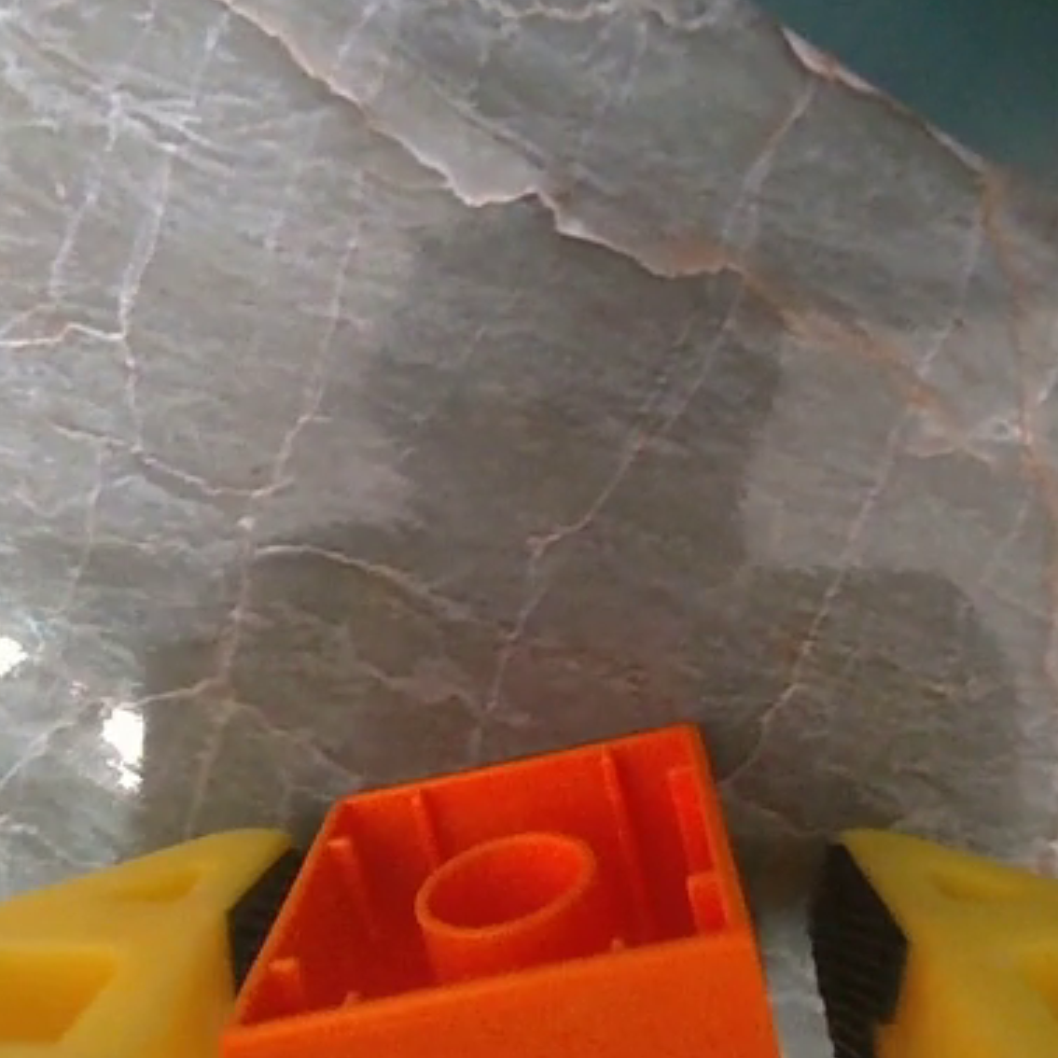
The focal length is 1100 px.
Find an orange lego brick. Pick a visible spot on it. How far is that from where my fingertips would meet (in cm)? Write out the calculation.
Where the fingertips would meet: at (564, 878), depth ≈ 9.3 cm
Orange lego brick: at (471, 888), depth ≈ 7.9 cm
Ahead = object depth - fingertip depth = 7.9 - 9.3 = -1.4 cm
Right of the fingertips ≈ -0.7 cm
Down from the fingertips ≈ -0.5 cm
Straight-line distance = √(ahead² + right² + down²) = √((-1.4)² + (-0.7)² + (-0.5)²) = 1.6 cm
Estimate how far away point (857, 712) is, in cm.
9.1
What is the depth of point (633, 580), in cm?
8.9
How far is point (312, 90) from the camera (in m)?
0.084
